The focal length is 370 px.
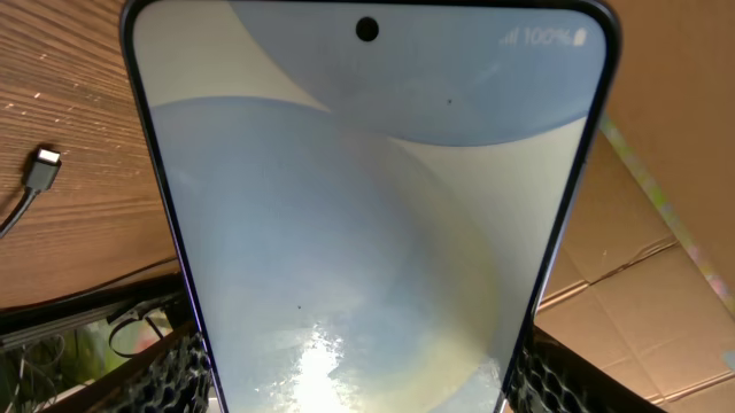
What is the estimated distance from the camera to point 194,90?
0.059 m

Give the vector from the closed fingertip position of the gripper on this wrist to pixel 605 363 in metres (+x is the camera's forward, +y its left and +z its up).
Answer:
(0.807, -0.580, -0.348)

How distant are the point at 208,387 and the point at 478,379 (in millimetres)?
63

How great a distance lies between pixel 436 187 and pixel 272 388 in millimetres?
64

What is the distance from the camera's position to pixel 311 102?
2.37 inches

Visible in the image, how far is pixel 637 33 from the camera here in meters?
0.574

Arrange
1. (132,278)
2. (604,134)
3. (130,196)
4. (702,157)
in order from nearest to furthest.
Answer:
(130,196), (132,278), (702,157), (604,134)

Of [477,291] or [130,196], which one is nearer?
[477,291]

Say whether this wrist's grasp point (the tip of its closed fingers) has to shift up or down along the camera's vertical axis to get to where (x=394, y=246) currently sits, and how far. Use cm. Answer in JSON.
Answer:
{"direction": "up", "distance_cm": 2.6}

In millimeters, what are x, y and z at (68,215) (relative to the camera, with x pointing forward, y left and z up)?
(253, 205, -5)

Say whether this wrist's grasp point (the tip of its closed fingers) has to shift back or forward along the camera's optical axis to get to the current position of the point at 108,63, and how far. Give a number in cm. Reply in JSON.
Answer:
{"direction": "forward", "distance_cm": 6.7}

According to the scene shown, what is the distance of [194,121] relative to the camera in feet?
0.199

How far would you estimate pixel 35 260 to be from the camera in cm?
28.2

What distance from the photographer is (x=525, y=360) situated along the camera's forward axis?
0.279 ft

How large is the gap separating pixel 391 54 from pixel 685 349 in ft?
3.697

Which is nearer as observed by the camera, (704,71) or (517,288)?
(517,288)

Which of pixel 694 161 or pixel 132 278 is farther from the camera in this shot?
pixel 694 161

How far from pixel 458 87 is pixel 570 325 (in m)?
1.045

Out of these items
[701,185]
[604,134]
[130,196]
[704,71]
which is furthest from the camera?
[604,134]

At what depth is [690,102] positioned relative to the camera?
56.7cm

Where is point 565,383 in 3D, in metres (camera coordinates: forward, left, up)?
(0.070, -0.037, -0.033)

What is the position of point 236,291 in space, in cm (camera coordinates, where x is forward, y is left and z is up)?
(7.5, 2.7, -1.7)

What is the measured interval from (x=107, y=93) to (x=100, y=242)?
192mm

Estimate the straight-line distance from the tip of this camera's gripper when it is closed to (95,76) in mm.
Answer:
167

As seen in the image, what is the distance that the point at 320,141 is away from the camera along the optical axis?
6.3 cm

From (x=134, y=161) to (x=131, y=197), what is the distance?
0.167 ft

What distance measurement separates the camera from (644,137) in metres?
0.760
